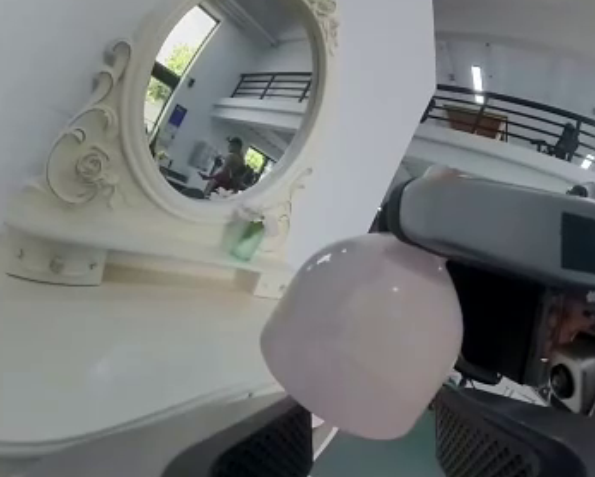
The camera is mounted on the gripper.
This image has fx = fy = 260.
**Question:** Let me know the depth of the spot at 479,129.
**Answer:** ~270 centimeters

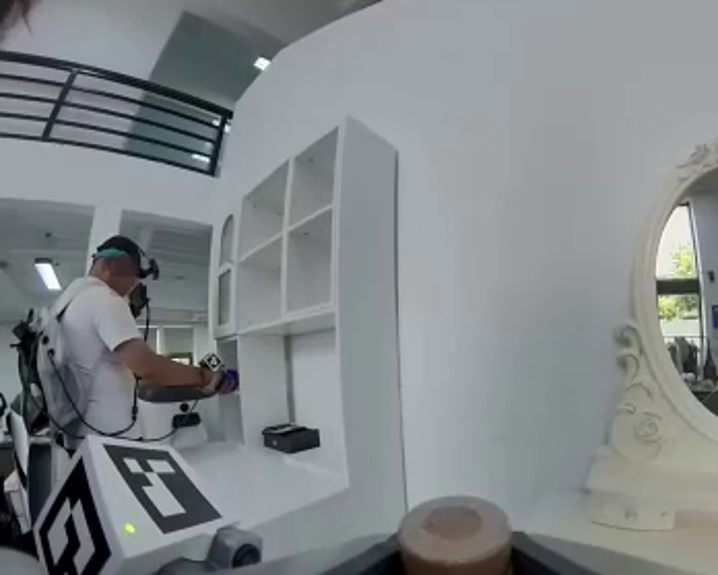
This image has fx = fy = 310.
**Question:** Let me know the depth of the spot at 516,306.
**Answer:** ~73 centimeters

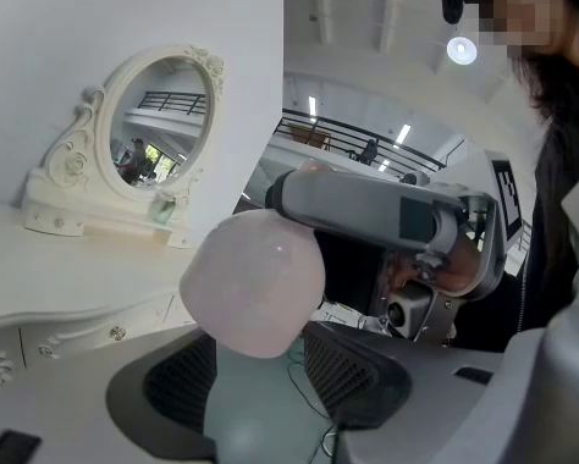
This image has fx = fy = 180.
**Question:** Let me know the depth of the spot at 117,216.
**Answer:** ~46 centimeters

